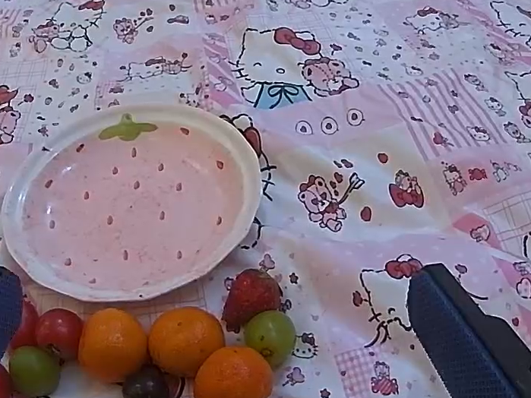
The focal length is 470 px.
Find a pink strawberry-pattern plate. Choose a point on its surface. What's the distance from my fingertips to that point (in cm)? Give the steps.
Where the fingertips would meet: pixel (219, 264), depth ≈ 12.9 cm
Pink strawberry-pattern plate: pixel (133, 213), depth ≈ 35.5 cm
Forward = object depth − fingertip depth = 35.5 − 12.9 = 22.6 cm
Right of the fingertips ≈ -6.5 cm
Down from the fingertips ≈ 2.3 cm
Straight-line distance = √(forward² + right² + down²) = √(22.6² + (-6.5)² + 2.3²) = 23.6 cm
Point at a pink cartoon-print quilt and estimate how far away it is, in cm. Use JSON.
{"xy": [463, 102], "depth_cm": 36.5}
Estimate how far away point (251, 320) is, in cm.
25.3
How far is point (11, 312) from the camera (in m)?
0.102
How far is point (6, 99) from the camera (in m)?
0.453
